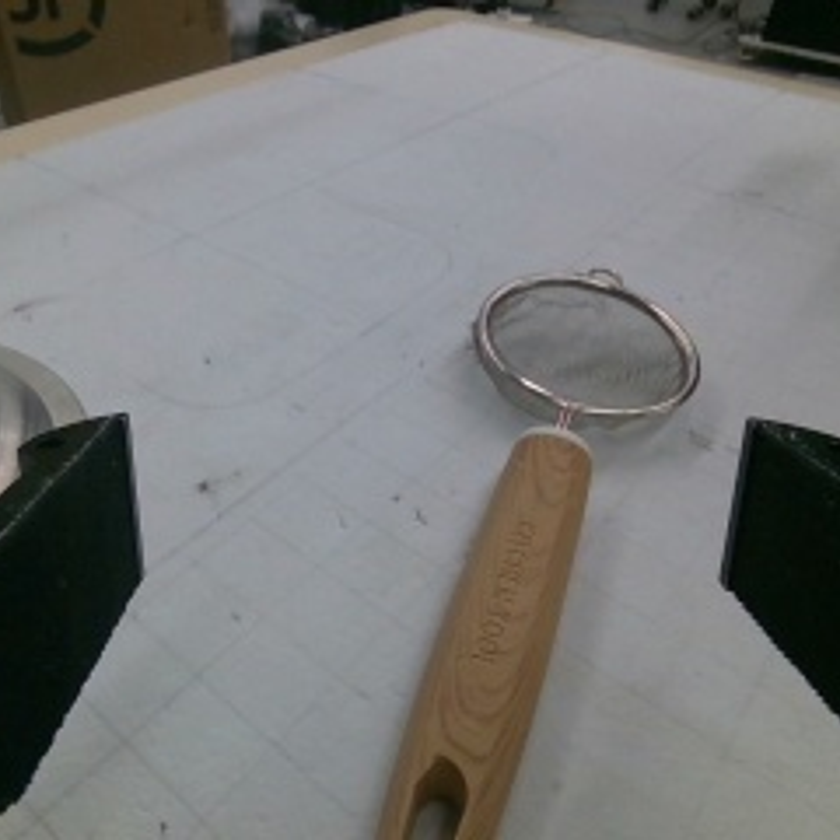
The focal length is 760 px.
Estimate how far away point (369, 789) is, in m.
0.147
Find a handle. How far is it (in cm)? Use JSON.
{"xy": [495, 645], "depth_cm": 15.3}
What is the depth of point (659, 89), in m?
0.501
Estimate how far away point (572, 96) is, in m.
0.483
